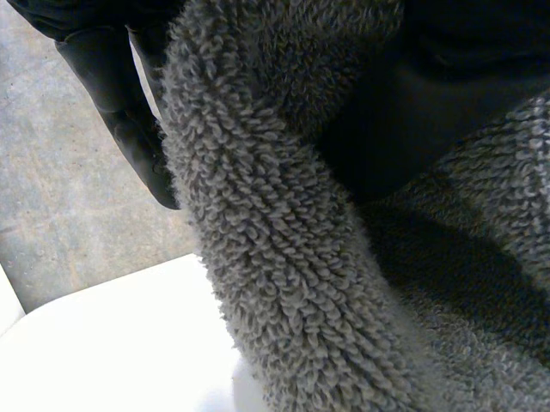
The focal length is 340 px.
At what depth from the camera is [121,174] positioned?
56.9 cm

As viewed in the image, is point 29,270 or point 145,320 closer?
point 145,320

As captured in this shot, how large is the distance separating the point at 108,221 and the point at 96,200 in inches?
1.56

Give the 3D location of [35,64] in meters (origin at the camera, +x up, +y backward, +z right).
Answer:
(0.222, -0.515, -0.370)

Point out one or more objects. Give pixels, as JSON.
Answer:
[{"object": "thick terry towel", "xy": [284, 257]}]

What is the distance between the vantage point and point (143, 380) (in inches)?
10.77

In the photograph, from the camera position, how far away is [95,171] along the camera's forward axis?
0.559m

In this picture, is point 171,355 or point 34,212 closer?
point 171,355

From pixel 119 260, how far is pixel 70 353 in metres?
0.245

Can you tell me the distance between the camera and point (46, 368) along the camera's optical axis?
1.127ft

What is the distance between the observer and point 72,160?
1.800ft

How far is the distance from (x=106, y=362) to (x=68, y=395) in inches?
1.58

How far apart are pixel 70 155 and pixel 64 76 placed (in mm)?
123

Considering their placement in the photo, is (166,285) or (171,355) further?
(166,285)

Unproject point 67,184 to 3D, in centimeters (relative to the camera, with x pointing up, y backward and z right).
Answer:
(4.0, -55.3, -34.4)

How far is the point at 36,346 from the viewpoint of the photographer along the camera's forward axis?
15.95 inches

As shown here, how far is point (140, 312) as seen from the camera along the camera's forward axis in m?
0.414

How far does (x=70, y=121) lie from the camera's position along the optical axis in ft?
1.765
